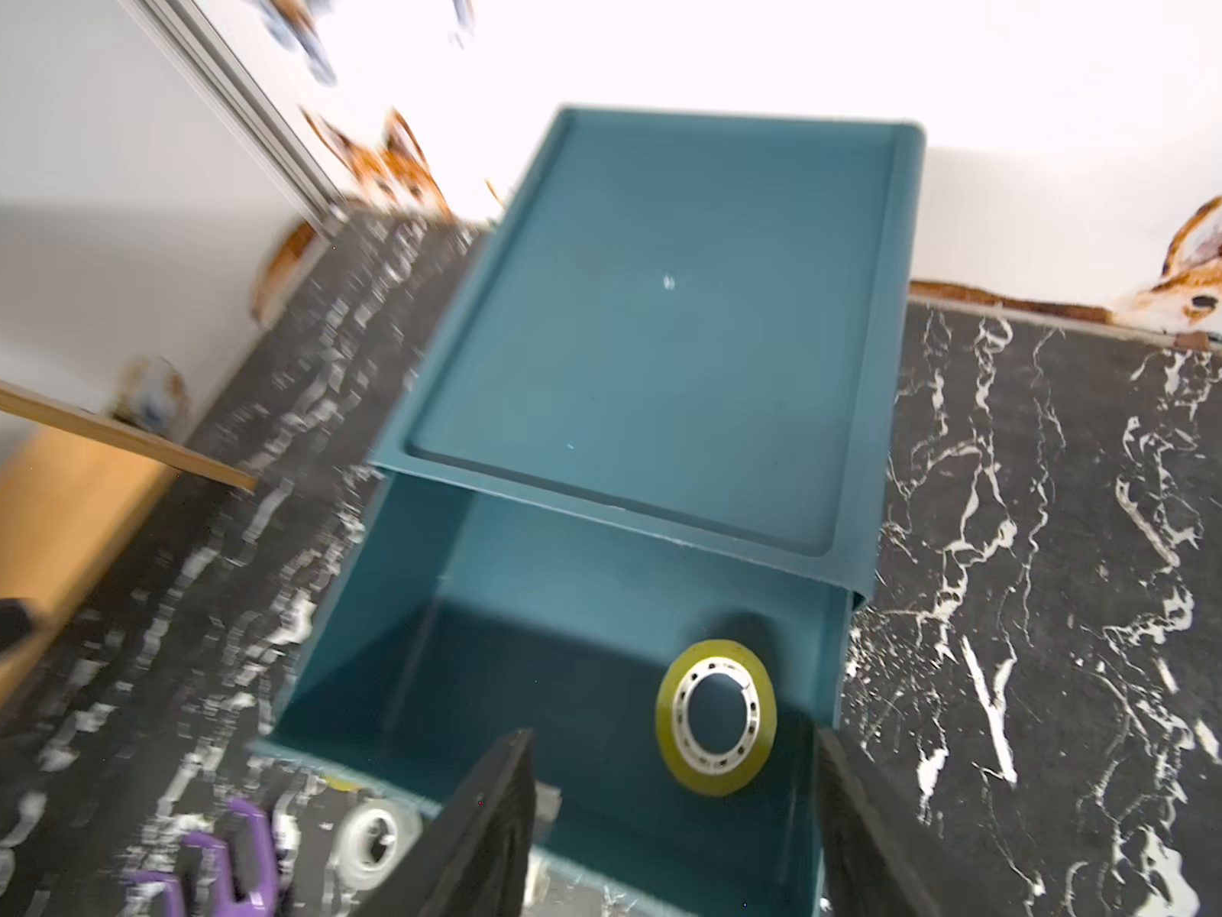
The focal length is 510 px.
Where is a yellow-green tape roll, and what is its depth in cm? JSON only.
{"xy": [706, 772], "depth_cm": 18.9}
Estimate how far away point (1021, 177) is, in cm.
37.8
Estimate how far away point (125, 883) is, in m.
0.36
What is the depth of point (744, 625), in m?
0.22
